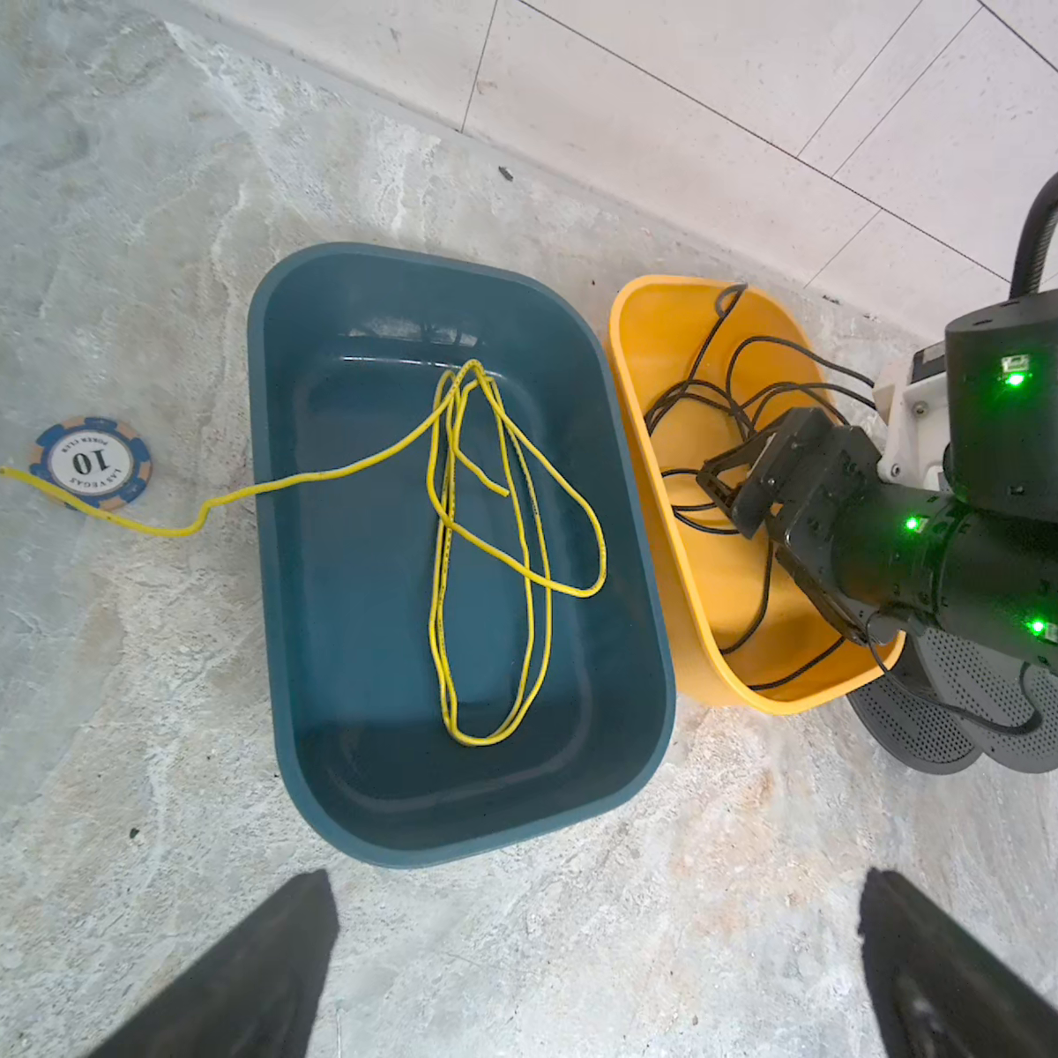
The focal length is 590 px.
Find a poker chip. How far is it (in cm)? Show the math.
Location: (91, 463)
Edge pixels: (75, 496), (114, 420)
Size in pixels = √((114 − 75)² + (496 − 420)²) = 85 px
True size ≈ 3.4 cm
Distance = focal length × true size ÷ size in pixels = 590 × 3.4 ÷ 85 = 23.6 cm
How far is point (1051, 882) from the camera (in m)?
0.460
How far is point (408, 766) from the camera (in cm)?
26.8
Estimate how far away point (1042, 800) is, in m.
0.484
